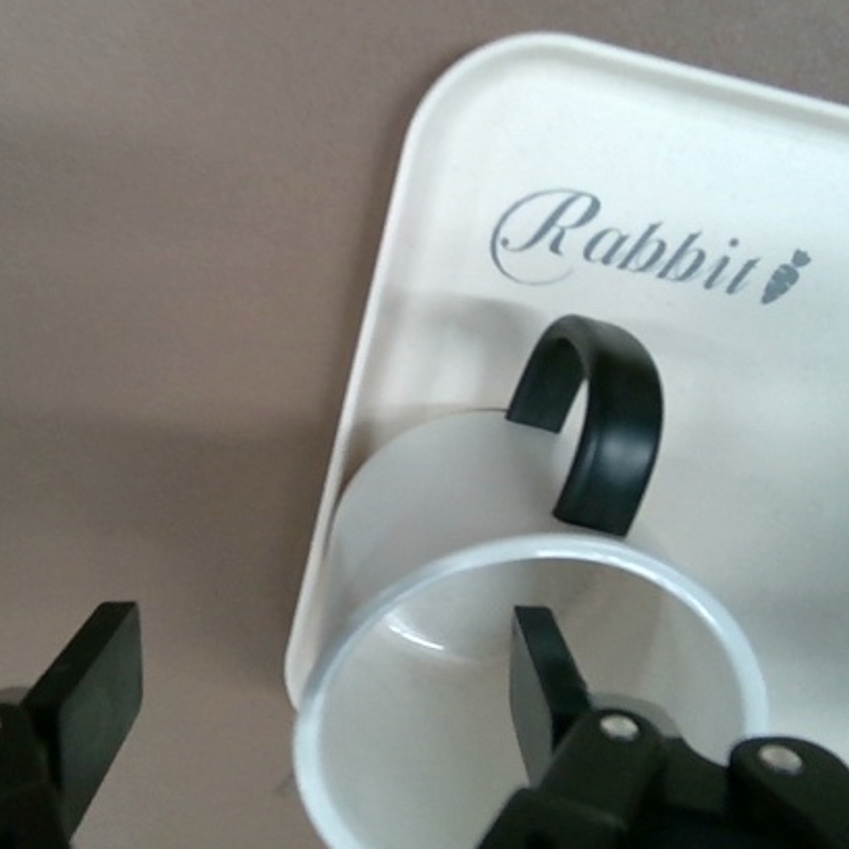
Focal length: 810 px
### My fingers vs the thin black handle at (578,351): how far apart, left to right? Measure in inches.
Right by 2.1 in

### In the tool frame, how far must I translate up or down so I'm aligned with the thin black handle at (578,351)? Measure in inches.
Up by 2.5 in

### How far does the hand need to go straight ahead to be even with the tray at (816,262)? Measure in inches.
2.5 in

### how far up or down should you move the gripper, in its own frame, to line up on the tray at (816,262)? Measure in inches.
Up by 3.3 in

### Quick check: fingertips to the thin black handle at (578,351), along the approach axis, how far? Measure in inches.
0.6 in

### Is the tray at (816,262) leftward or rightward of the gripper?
Right

